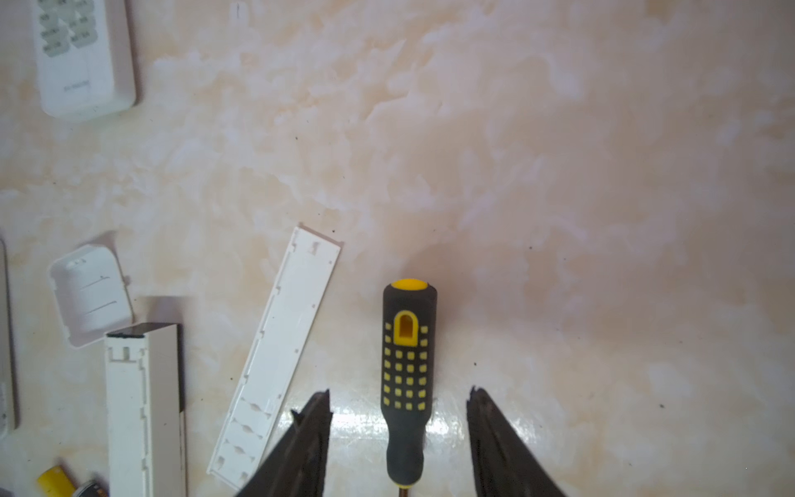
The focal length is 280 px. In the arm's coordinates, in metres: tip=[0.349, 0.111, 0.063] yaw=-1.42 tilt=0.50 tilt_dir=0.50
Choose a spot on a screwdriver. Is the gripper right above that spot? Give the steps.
Screwdriver: pixel (406, 374)
Going straight down, the gripper lands at: (404, 370)
Gap right in the picture ≈ 0.001 m
Gap up in the picture ≈ -0.002 m
Picture right, in the arm's axes = (cos(yaw), sin(yaw)) = (cos(-1.42), sin(-1.42)) = (0.150, -0.989)
Picture up, in the arm's axes = (-sin(yaw), cos(yaw)) = (0.989, 0.150)
Move = gap right × picture right + gap up × picture up = 0.001 × (0.150, -0.989) + (-0.002) × (0.989, 0.150) = (-0.002, -0.001) m
Goal = tip + move = (0.349, 0.111) + (-0.002, -0.001) = (0.347, 0.110) m
Distance to move = √((-0.002)² + (-0.001)²) = 0.002 m
Lined up (within 0.02 m)? 0.002 < 0.02, so yes
